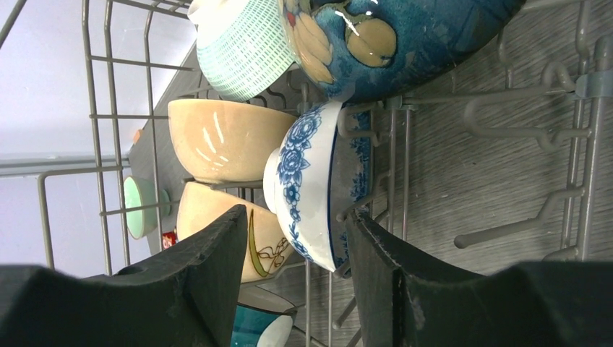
Prompt: Of the surface at <547, 252> and the surface at <399, 174>, is the latter farther from the camera?
1. No 2. Yes
Response: 2. Yes

Prompt: How far does the surface at <515, 75> lie from the point of view of this shot?
1. 0.19m 2. 0.27m
Response: 1. 0.19m

Prompt: Compute the depth of the surface at <465, 70> in camera coordinates.
1. 0.31m 2. 0.21m
Response: 2. 0.21m

Prompt: The surface at <182, 246> — depth?
1. 0.22m 2. 0.06m 3. 0.10m 4. 0.15m
Response: 3. 0.10m

Prompt: More than 0.11m between the camera and the surface at <261, 258>?
1. Yes 2. No
Response: 1. Yes

Prompt: Give me the range from the camera to the surface at <526, 138>.
1. 0.37m 2. 0.19m
Response: 2. 0.19m

Prompt: Compute the norm of the vector from the surface at <465, 70> to the surface at <182, 246>.
1. 0.21m 2. 0.14m
Response: 1. 0.21m

Prompt: Kindly provide the distance between the surface at <515, 75> and the surface at <399, 174>.
1. 0.05m 2. 0.02m 3. 0.10m
Response: 3. 0.10m

